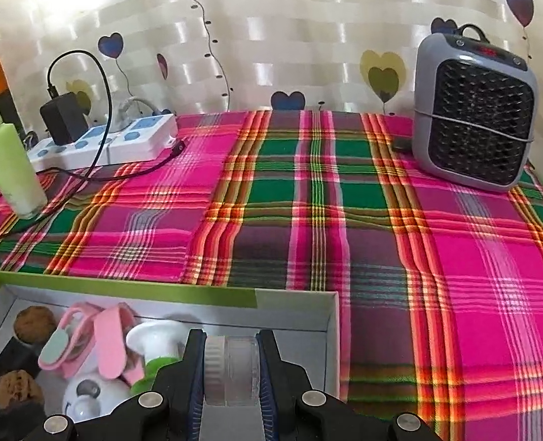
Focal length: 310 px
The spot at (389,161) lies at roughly 29 cm from the camera.
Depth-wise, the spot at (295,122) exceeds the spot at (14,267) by 15 cm.
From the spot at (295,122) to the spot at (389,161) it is 13 cm.
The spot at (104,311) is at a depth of 15 cm.
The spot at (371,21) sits 33 cm from the camera.
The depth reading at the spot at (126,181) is 30 cm.
